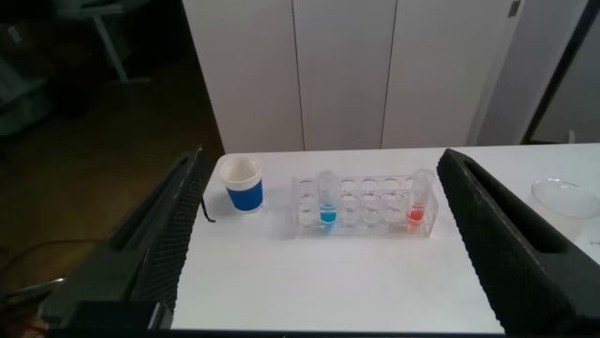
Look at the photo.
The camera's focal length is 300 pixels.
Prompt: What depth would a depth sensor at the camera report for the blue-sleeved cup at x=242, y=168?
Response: 56.7 cm

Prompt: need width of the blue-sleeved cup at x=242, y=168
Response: 6.3 cm

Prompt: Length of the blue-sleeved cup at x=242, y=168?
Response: 10.5 cm

